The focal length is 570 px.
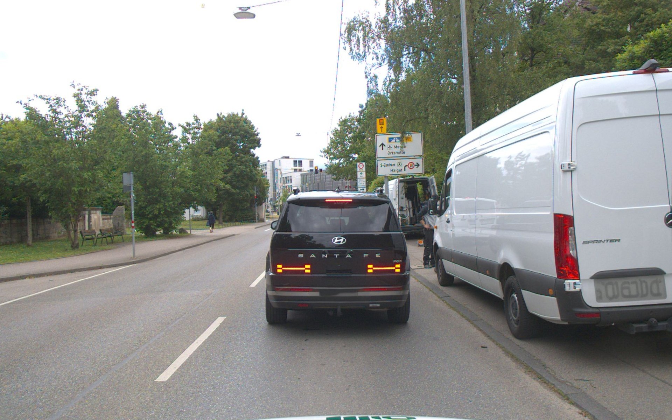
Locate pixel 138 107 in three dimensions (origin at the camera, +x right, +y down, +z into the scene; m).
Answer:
(-11.67, -5.44, 32.42)

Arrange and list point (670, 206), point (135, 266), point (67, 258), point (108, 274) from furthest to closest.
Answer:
point (67, 258)
point (135, 266)
point (108, 274)
point (670, 206)

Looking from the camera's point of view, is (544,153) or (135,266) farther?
(135,266)

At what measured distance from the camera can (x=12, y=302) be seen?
11.0 meters

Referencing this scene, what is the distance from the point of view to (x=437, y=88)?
69.4 feet

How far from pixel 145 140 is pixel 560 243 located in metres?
29.9

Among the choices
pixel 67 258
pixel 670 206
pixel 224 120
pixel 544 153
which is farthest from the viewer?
pixel 224 120

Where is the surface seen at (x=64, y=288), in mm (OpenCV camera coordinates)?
(-6325, 1780, 12920)

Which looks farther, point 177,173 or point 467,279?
point 177,173

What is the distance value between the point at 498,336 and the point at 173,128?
99.8ft

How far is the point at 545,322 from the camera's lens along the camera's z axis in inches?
244

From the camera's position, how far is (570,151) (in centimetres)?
509

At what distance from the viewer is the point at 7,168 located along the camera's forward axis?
25.6 m

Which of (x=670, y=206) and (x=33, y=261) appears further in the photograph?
(x=33, y=261)

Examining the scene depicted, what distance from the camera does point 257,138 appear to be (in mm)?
60763

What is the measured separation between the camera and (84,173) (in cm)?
2225

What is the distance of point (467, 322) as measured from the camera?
24.8 feet

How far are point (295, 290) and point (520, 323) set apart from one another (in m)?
2.64

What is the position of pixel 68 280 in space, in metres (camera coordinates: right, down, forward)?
(-7.18, 1.84, 14.88)

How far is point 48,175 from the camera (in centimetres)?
2172

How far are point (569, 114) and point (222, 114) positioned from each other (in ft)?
191

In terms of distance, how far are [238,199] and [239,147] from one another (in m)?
5.96

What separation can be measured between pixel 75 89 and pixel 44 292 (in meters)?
12.7
